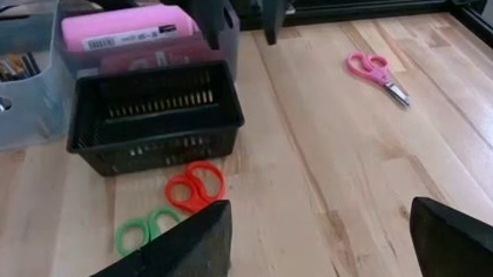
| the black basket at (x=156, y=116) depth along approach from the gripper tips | 32.5 cm. |
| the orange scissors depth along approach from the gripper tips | 23.9 cm. |
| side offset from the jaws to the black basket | Left: 16.7 cm. |
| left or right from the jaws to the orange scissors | Left. |
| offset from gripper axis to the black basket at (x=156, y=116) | Left: 16.7 cm; down: 5.8 cm. |
